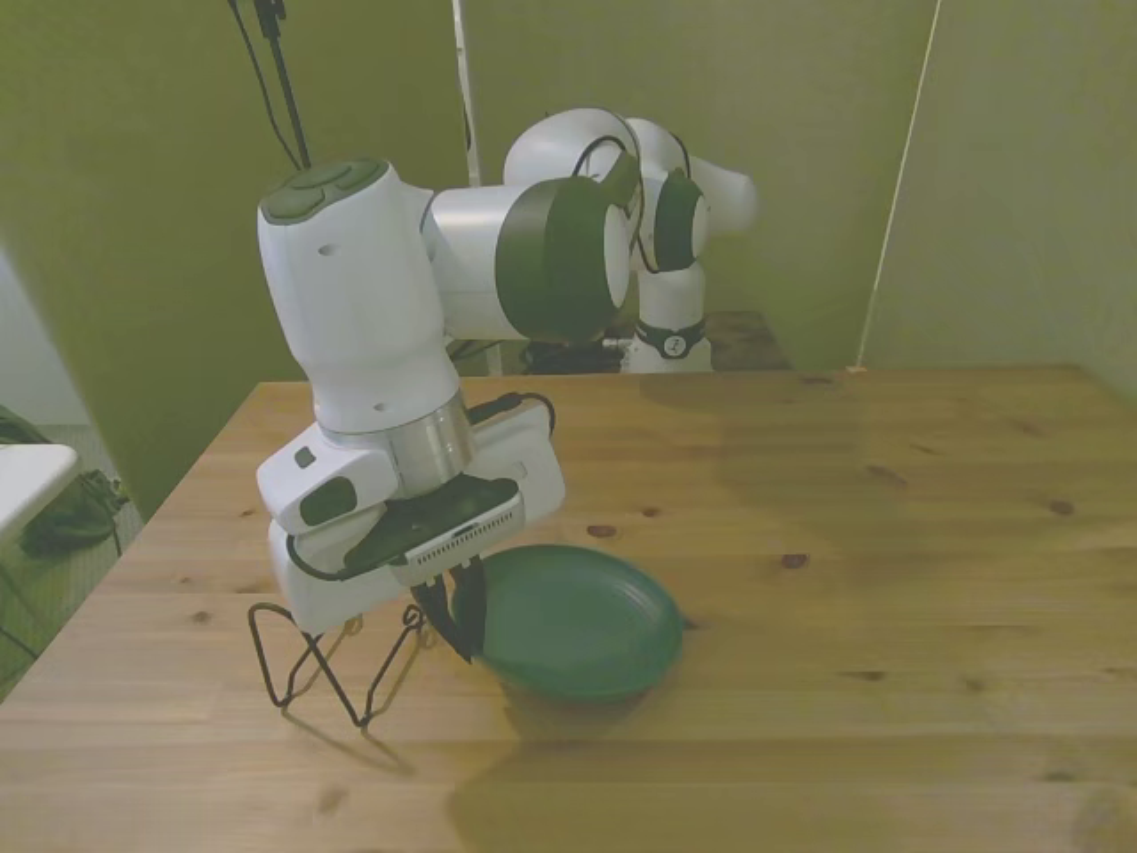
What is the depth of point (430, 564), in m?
0.452
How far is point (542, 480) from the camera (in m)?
0.481
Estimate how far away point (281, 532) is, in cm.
39.1
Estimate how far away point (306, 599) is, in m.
0.410
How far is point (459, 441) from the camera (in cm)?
41.0
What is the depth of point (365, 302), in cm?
34.5
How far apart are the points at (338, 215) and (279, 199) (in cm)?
3.3
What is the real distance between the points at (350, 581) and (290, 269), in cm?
19.2
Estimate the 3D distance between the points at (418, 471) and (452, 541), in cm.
7.9
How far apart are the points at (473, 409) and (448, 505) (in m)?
0.064
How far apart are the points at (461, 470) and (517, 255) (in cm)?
14.3
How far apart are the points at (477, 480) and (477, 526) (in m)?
0.033
